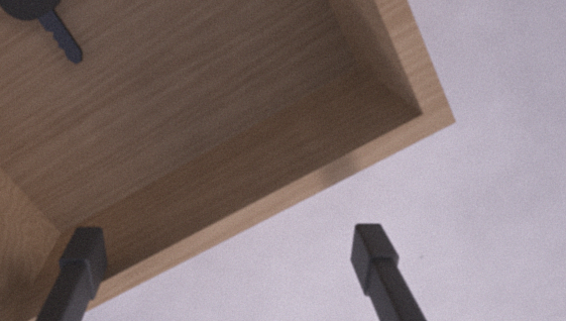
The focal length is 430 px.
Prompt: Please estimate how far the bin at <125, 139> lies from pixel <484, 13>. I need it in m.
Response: About 0.142 m, straight-line.

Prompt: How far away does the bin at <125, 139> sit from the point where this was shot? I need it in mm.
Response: 162 mm from the camera.

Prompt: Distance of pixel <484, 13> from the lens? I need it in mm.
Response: I'd estimate 166 mm.

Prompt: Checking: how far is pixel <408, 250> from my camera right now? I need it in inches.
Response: 8.3 in, roughly.

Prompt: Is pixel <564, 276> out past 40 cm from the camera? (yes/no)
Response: No.

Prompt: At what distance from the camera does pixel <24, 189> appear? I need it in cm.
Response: 16.5 cm or so.

